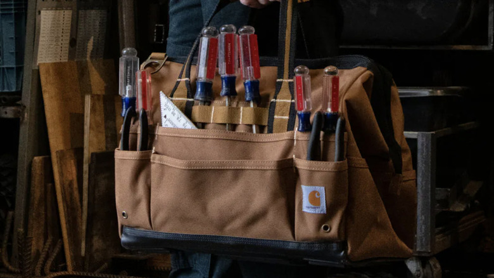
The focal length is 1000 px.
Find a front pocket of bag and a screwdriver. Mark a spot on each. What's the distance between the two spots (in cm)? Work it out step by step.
Front pocket of bag: pixel (223, 197), depth ≈ 143.3 cm
Screwdriver: pixel (249, 66), depth ≈ 144.9 cm
Gap in the image plane ≈ 19.3 cm
Depth gap = 144.9 - 143.3 = 1.6 cm
Distance = √(gap in the image plane² + depth gap²) = √(19.3² + 1.6²) = 19.4 cm
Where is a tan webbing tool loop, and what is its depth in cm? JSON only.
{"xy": [230, 115], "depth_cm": 146.7}
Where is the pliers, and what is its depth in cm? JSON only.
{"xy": [316, 139], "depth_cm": 138.6}
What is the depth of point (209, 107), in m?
1.483
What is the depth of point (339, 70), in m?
1.438
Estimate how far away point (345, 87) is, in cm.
139.7
